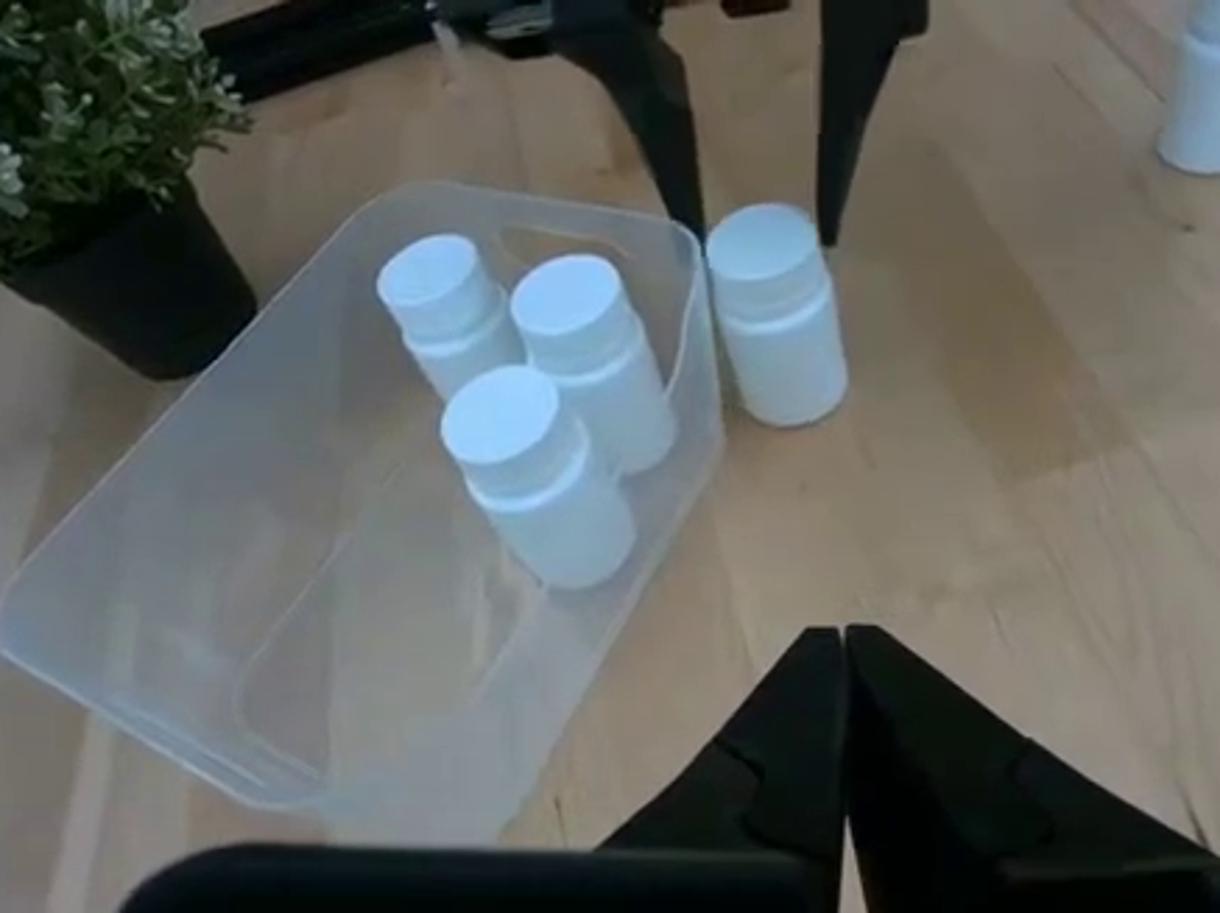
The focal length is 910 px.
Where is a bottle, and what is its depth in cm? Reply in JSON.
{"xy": [542, 487], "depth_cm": 25.7}
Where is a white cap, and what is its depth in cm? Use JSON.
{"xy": [766, 263], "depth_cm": 28.3}
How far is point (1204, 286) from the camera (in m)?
0.326
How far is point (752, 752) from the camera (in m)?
0.071
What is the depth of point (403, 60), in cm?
54.5
